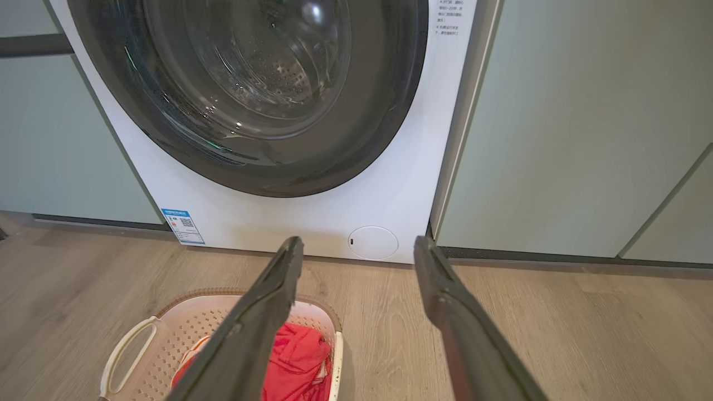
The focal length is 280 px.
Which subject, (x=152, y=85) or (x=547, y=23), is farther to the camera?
(x=152, y=85)

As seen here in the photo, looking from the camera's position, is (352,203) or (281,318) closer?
(281,318)

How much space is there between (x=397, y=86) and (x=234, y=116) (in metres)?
0.284

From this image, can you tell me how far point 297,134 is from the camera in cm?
46.1

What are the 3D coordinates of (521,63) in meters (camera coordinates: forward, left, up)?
(0.385, -0.238, 0.195)

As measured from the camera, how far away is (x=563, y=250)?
0.607 m

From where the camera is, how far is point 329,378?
1.424 ft

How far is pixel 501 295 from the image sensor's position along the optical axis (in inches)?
24.37

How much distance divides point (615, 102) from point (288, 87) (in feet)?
1.670

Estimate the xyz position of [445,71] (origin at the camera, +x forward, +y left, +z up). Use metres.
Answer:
(0.384, -0.128, 0.181)

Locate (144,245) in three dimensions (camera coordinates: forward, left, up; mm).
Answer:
(737, 571, -124)

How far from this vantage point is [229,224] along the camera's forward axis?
2.058 feet

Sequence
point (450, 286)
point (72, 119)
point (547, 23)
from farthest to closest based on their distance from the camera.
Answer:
1. point (72, 119)
2. point (547, 23)
3. point (450, 286)

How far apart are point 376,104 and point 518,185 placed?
321 millimetres

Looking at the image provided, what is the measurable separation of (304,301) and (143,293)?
17.37 inches

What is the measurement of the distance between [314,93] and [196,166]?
0.837 feet

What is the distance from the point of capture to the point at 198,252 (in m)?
0.717

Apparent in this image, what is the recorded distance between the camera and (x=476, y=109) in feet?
1.410

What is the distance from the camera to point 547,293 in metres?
0.622

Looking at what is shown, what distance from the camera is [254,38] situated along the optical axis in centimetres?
39.4

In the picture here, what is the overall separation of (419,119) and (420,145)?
46 millimetres

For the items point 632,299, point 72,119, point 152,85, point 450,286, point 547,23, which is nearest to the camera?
point 450,286

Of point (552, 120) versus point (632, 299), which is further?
point (632, 299)
